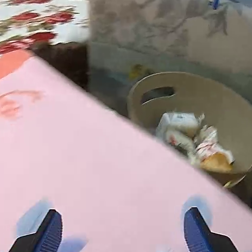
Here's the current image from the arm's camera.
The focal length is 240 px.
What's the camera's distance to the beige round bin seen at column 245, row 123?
0.376 m.
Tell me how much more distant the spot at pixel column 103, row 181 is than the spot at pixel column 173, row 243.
0.038 m.
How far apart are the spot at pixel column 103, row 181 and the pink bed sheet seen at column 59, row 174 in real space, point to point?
0.039 m.
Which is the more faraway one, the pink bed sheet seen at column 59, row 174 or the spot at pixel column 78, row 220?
The pink bed sheet seen at column 59, row 174.
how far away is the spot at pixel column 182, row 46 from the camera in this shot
0.420 m.
